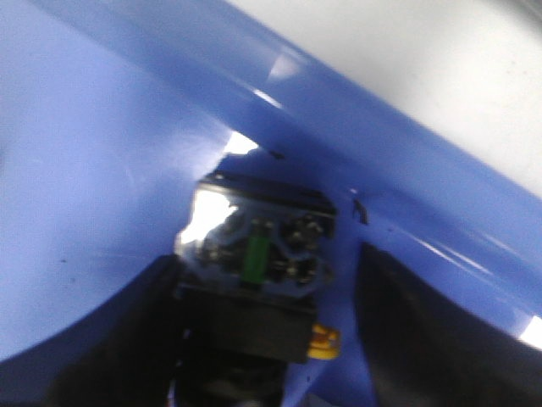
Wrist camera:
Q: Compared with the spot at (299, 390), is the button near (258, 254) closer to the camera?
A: Yep
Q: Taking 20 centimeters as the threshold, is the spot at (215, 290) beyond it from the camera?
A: Nope
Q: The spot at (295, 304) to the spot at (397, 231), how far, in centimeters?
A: 4.5 centimeters
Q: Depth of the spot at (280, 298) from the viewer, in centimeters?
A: 10.1 centimeters
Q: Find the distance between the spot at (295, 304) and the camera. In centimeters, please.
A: 10.0 centimeters
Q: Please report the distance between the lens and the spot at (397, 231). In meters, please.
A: 0.127 meters
